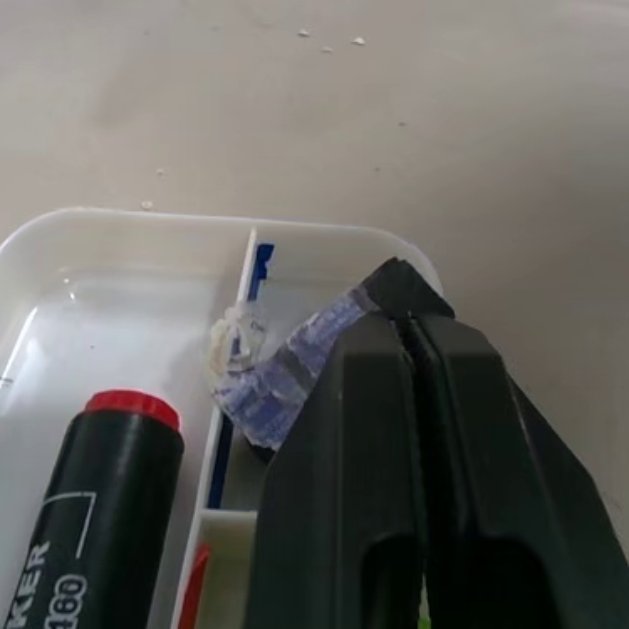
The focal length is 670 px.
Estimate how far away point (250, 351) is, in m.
0.129
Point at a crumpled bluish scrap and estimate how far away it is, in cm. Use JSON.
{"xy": [282, 374], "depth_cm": 12.2}
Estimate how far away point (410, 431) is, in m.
0.067
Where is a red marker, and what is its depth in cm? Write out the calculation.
Pixel: (98, 542)
Endpoints: (34, 533), (156, 570)
Size in pixels = √((156 - 34)² + (570 - 533)²) = 127 px
Actual size ≈ 1.9 cm
Depth = focal length × actual size / size in pixels = 670 × 1.9 / 127 = 10.0 cm
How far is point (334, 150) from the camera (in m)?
0.182
